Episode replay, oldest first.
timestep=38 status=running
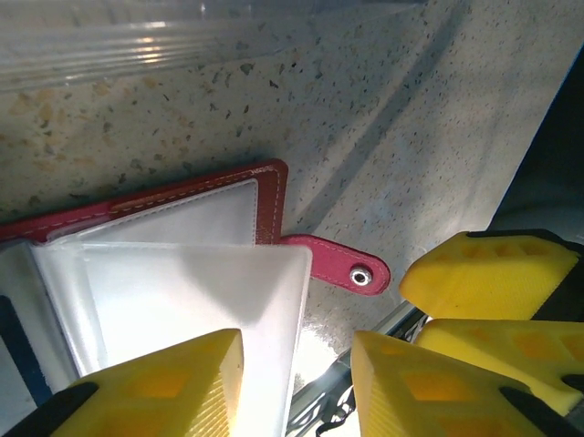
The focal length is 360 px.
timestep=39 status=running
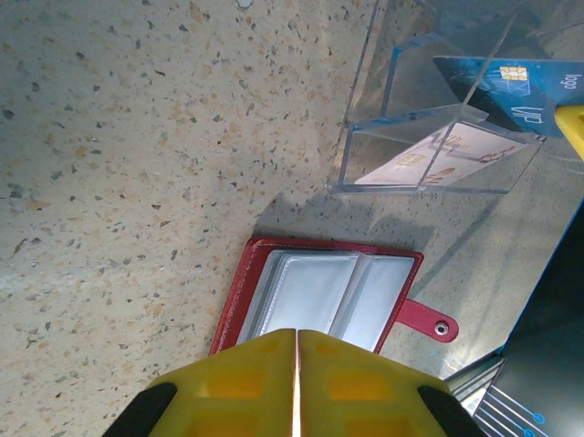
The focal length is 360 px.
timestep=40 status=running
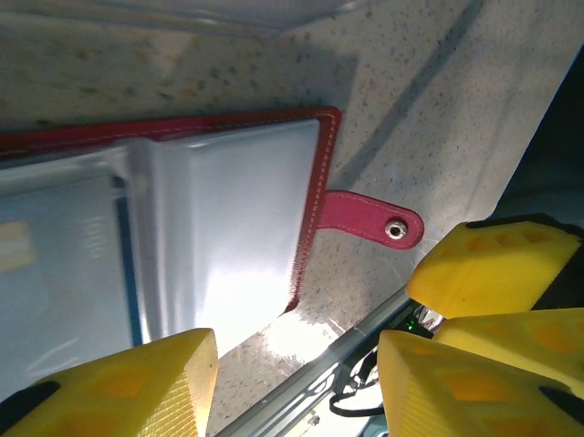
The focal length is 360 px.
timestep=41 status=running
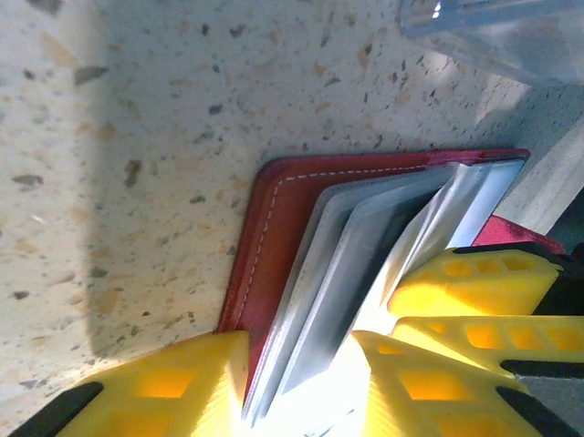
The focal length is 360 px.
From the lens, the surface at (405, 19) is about 3 inches away.
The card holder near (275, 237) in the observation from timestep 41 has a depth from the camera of 3 inches.
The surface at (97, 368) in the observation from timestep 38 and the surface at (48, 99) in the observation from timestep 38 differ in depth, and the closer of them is the surface at (48, 99) in the observation from timestep 38.
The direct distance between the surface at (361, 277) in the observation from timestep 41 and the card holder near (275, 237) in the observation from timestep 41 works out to 2 inches.
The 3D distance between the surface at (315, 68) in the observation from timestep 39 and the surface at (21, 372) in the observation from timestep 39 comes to 6 inches.
